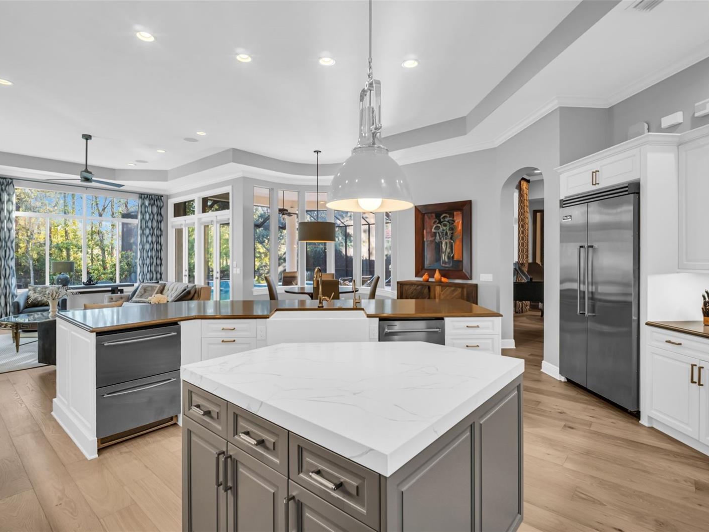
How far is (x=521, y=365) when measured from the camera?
1.64 meters

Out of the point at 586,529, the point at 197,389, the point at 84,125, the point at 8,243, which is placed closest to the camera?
the point at 197,389

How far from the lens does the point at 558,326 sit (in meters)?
3.98

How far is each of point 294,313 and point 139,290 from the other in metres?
5.55

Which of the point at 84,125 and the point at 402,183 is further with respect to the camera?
the point at 84,125

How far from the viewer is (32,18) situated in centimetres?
291

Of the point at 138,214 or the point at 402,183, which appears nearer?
the point at 402,183

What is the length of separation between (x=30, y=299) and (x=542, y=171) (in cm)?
829

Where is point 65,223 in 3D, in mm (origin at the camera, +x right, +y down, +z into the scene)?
(-6142, -905, 7948)

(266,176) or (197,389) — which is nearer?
(197,389)

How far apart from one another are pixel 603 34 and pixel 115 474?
14.6 feet

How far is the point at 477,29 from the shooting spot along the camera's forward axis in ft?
9.98

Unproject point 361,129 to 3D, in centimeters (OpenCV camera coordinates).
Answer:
(4, -74, 201)

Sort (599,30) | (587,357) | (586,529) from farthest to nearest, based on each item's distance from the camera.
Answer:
(587,357) → (599,30) → (586,529)

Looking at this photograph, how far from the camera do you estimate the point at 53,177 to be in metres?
7.40

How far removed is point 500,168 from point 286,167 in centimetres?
393

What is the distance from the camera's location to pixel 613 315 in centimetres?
315

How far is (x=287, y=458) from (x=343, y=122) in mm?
4790

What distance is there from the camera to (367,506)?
911mm

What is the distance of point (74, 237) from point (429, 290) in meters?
7.66

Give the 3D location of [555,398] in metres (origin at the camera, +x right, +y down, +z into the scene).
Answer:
(1.86, 1.22, 3.43)

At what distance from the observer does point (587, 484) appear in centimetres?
215

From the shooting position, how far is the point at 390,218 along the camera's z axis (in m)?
6.66
